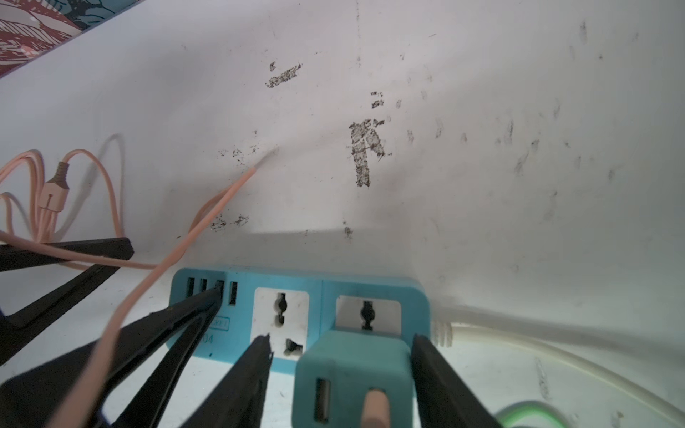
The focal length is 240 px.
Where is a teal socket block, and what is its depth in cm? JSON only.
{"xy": [360, 361], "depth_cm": 8.3}
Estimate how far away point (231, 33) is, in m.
0.216
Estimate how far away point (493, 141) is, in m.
0.151
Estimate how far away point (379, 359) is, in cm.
8.7
